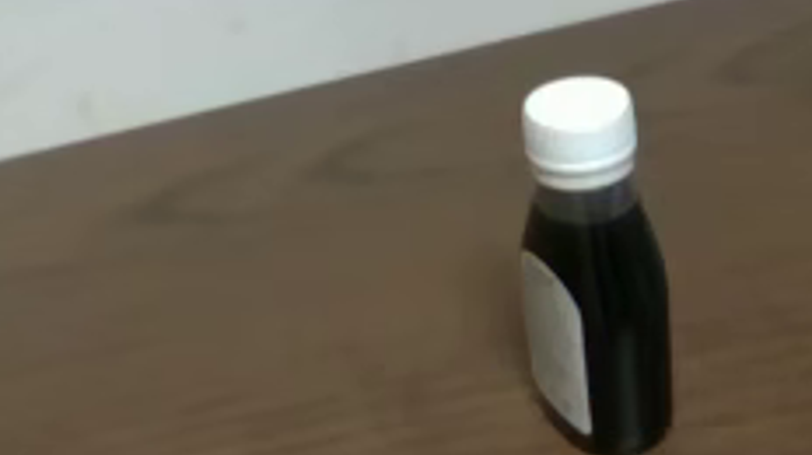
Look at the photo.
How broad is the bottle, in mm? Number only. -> 39
